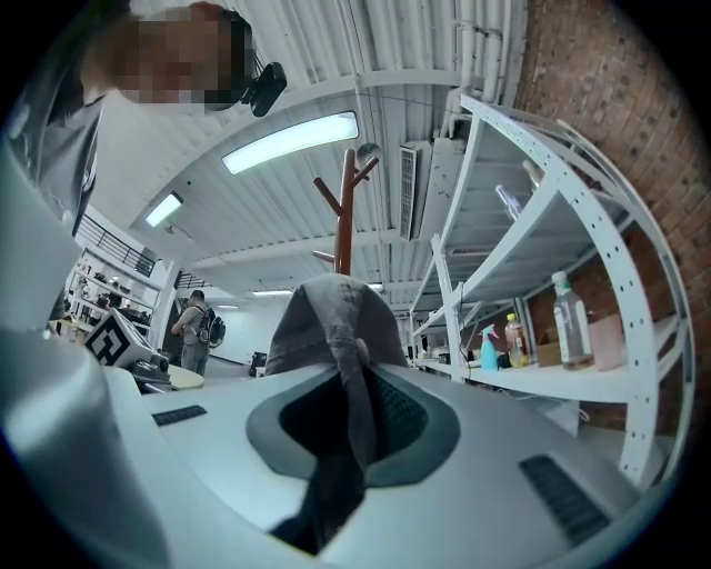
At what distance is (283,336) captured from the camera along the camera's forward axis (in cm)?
12.3

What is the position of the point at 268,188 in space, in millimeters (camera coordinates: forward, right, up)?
(1798, -1103, 1163)

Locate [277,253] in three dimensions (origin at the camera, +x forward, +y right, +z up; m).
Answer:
(2.819, -1.422, 0.491)

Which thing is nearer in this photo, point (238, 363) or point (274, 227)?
point (274, 227)

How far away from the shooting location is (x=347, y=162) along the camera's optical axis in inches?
17.15

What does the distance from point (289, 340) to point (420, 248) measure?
301.4 centimetres

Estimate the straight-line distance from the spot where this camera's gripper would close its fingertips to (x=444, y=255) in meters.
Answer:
1.238

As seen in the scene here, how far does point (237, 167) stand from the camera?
111.6 centimetres

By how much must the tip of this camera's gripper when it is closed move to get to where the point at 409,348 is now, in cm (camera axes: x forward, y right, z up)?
(459.1, 159.0, -196.0)

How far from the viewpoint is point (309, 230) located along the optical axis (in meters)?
2.535

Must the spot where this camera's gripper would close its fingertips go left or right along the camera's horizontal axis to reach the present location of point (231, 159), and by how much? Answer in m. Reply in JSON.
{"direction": "left", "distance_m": 1.056}

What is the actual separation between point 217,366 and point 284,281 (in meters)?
4.397

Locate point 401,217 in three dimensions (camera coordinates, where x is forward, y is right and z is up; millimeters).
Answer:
(1933, 550, 781)

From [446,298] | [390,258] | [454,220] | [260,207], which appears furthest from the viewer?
[390,258]

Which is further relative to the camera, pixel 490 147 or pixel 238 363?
pixel 238 363

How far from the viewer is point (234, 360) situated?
15.766 feet

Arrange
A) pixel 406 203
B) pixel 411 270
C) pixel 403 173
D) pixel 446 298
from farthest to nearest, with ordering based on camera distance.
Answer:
pixel 411 270, pixel 406 203, pixel 403 173, pixel 446 298

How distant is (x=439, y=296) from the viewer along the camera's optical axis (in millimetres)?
2046

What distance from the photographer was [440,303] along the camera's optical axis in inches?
92.94

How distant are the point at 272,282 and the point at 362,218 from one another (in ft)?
11.036

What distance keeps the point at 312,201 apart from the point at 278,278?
271.5 centimetres

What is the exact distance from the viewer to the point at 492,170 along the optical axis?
55.9 centimetres

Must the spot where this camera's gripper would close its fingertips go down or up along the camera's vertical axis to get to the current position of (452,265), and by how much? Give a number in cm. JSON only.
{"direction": "up", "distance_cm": 19.5}

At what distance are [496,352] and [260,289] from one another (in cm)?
547.3

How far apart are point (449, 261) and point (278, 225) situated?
7.896ft

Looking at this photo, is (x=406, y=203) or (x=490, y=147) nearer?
(x=490, y=147)

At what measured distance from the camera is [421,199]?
64.59 inches
